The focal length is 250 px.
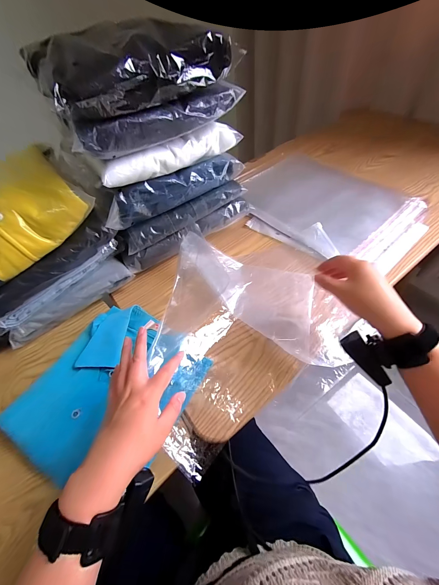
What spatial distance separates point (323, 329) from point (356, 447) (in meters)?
0.827

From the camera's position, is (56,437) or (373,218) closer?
(56,437)

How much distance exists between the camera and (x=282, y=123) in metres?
1.255

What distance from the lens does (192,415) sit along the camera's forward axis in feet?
1.234

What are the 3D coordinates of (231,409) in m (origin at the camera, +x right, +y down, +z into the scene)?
(0.018, 0.178, 0.373)

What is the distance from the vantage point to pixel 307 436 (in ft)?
3.297

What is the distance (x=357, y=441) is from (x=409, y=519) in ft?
0.792

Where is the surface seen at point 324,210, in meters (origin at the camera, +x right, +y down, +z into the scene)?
(0.265, -0.207, 0.621)

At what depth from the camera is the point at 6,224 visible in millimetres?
375

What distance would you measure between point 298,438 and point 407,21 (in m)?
1.505

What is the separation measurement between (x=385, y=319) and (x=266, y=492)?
41.0 cm

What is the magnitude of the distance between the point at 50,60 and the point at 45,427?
19.44 inches

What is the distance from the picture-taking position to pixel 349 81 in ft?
3.144

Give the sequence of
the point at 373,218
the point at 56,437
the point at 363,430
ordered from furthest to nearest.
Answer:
the point at 363,430 → the point at 373,218 → the point at 56,437

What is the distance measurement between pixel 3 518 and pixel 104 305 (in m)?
0.345

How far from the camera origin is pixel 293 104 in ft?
3.782

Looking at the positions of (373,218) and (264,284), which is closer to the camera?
(264,284)

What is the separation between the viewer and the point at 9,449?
37.8 centimetres

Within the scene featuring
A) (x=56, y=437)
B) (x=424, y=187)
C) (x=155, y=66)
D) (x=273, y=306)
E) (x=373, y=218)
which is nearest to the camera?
(x=155, y=66)

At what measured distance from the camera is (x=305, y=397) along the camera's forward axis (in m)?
1.024

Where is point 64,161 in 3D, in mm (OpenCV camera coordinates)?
(-306, -259, 487)

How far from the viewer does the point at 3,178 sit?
1.238 feet

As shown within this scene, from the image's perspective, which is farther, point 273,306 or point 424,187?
point 424,187
